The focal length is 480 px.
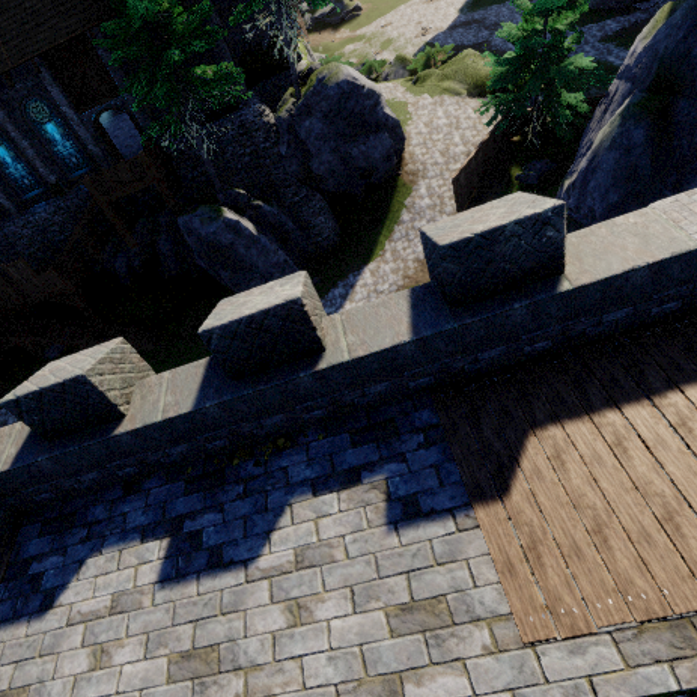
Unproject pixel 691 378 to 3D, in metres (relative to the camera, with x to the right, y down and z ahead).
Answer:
(3.76, 0.33, 5.81)

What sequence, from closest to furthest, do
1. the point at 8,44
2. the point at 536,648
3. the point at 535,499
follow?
the point at 536,648, the point at 535,499, the point at 8,44

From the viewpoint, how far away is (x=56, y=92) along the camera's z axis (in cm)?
2078

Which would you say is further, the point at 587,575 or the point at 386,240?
the point at 386,240

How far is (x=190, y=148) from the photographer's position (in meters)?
23.6

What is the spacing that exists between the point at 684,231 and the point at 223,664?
7034mm

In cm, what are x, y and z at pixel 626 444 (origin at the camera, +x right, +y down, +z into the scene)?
(292, 102, 550)

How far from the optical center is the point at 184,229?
23.0 m

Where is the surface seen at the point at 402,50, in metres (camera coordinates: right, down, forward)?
(4.61, -26.51, 43.06)

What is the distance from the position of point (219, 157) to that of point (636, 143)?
1799cm

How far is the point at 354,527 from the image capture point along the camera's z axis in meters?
5.71

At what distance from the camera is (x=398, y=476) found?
19.7 feet

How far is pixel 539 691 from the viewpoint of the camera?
4339mm

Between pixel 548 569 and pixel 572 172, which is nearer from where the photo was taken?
pixel 548 569

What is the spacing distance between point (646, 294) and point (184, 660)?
6730 mm

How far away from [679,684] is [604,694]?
0.56 m

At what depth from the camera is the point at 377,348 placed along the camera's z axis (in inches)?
238

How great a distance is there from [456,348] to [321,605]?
336 cm

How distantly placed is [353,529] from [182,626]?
7.44 ft

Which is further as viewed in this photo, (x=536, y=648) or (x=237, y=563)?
(x=237, y=563)

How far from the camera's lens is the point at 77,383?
5937mm

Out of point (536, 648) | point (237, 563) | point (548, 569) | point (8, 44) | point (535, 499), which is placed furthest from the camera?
point (8, 44)

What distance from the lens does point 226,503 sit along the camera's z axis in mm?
6379
